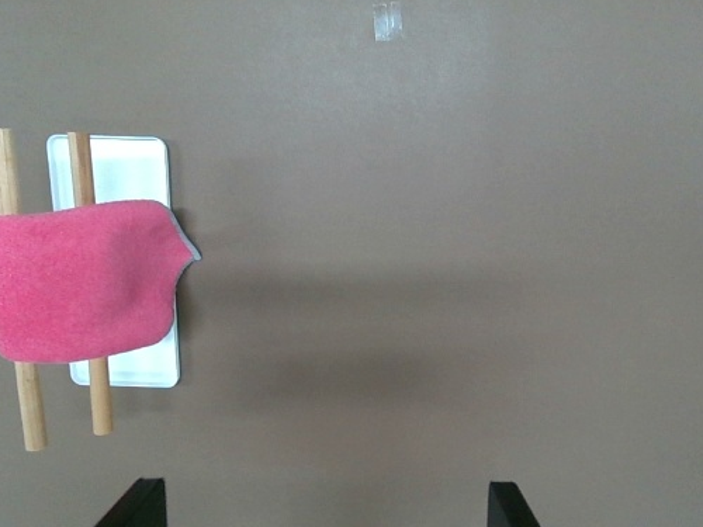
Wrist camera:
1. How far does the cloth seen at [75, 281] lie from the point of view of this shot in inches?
15.7 inches
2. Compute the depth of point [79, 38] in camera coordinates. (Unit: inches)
19.0 inches
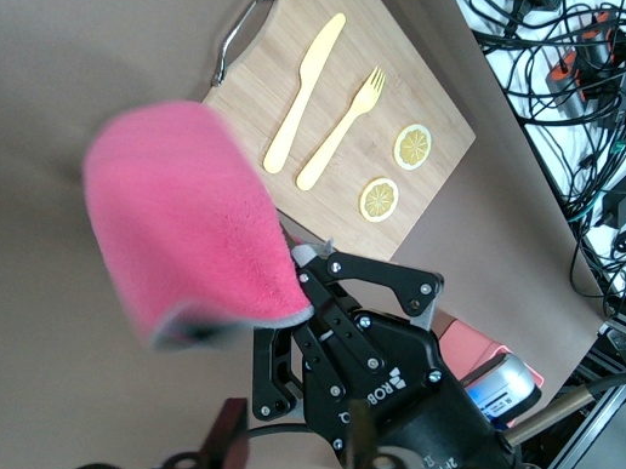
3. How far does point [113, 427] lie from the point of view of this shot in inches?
21.6 inches
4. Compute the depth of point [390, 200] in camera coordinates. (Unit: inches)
24.8 inches
